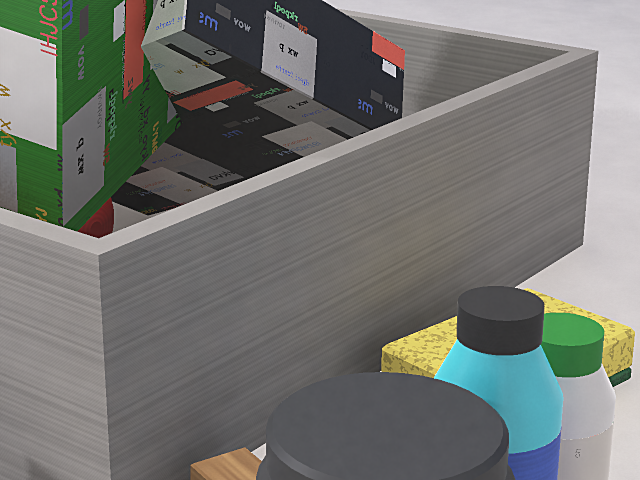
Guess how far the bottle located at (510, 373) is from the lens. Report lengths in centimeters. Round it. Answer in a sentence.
The z-distance from the camera to the bottle located at (510, 373) is 48 cm.

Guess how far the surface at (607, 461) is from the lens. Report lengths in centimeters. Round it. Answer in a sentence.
The z-distance from the camera to the surface at (607, 461) is 54 cm.

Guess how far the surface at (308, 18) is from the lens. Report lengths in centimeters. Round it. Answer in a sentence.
The z-distance from the camera to the surface at (308, 18) is 71 cm.

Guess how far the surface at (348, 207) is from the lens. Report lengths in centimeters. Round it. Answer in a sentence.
The z-distance from the camera to the surface at (348, 207) is 63 cm.

